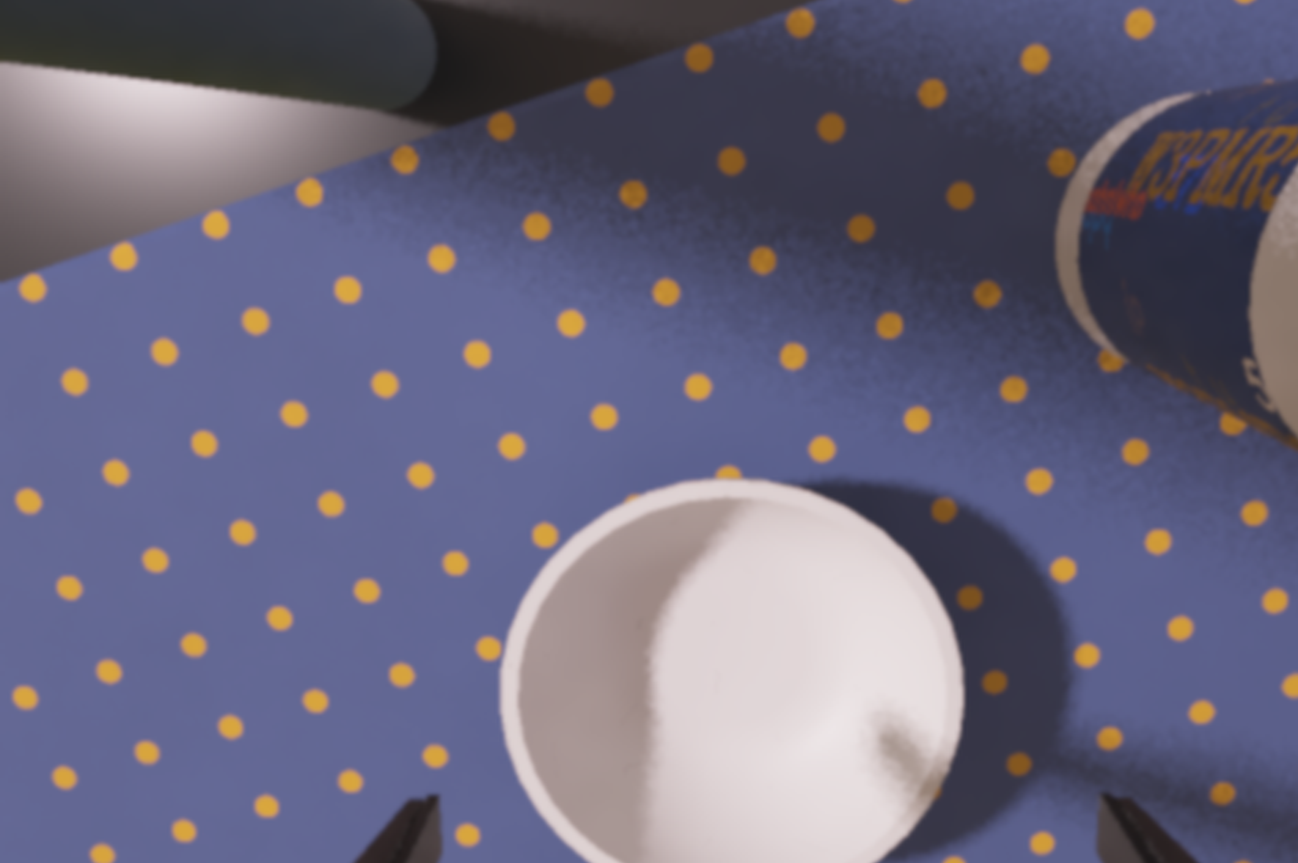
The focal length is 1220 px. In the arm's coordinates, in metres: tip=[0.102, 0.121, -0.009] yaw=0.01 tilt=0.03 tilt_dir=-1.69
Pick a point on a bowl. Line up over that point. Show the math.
Bowl: at (732, 693)
Where the gripper would land: (754, 608)
Error right in the image ≈ -0.005 m
Error up in the image ≈ -0.019 m
Image right, in the arm's axes = (cos(yaw), sin(yaw)) = (cos(0.01), sin(0.01)) = (1.000, 0.010)
Image up, in the arm's axes = (-sin(yaw), cos(yaw)) = (-0.010, 1.000)
Move = error right × image right + error up × image up = -0.005 × (1.000, 0.010) + (-0.019) × (-0.010, 1.000) = (-0.005, -0.019) m
Goal = tip + move = (0.102, 0.121) + (-0.005, -0.019) = (0.097, 0.102) m
Distance to move = √((-0.005)² + (-0.019)²) = 0.01965 m
Lined up to begin with (within 0.02 m)? 0.01965 < 0.02, so yes
